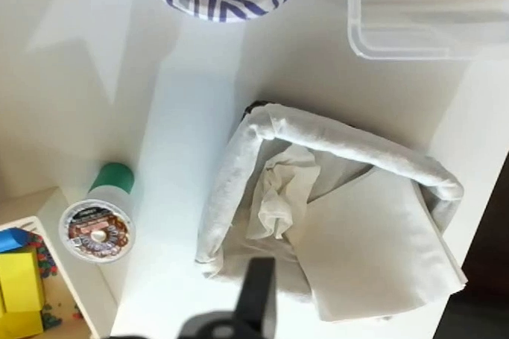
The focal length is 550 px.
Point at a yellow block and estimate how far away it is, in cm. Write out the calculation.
Position in the image: (18, 270)
Opposite edges: (0, 286), (40, 278)
Apparent span = √((40 − 0)² + (286 − 278)²) = 41 px
Actual span ≈ 3.4 cm
Distance = focal length × actual span / apparent span = 550 × 3.4 / 41 = 45.6 cm
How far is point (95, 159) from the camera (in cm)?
47.1
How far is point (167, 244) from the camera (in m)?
0.516
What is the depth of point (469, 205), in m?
0.549
